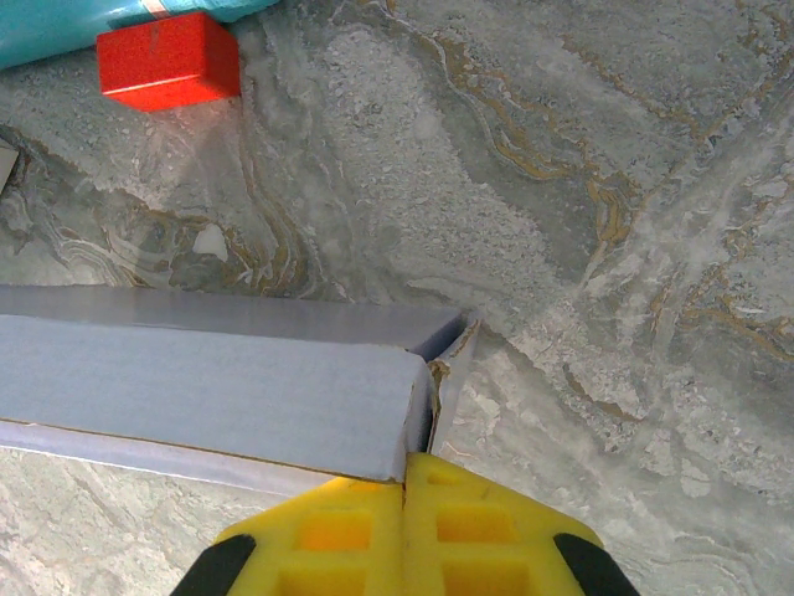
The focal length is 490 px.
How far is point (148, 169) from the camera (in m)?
0.265
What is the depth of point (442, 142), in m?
0.226
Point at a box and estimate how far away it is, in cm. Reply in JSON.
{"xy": [263, 394], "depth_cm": 9.2}
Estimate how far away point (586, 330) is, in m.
0.215
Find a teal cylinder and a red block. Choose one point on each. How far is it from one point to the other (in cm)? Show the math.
Teal cylinder: at (40, 30), depth: about 24.5 cm
Red block: at (178, 61), depth: about 22.4 cm
Gap in the image plane: about 8.4 cm
Depth gap = 24.5 - 22.4 = 2.1 cm
Straight-line distance = sqrt(gap in the image plane^2 + depth gap^2) = sqrt(8.4^2 + 2.1^2) = 8.7 cm
